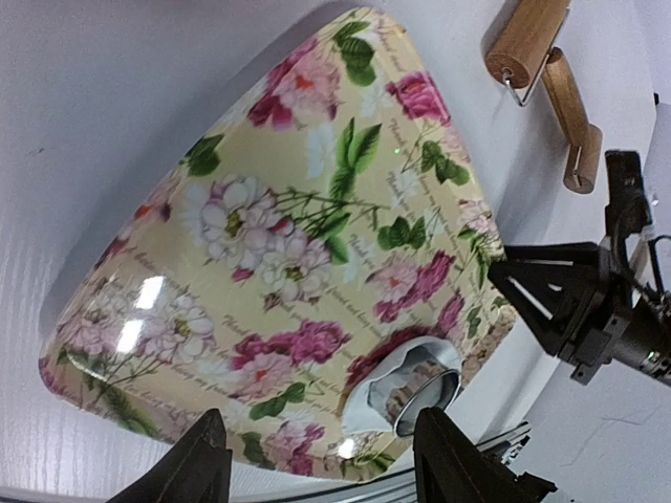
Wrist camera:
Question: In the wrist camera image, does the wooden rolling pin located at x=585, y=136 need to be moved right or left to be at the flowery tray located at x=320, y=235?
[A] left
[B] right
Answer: A

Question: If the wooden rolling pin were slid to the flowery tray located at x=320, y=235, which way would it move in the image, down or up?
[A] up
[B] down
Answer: B

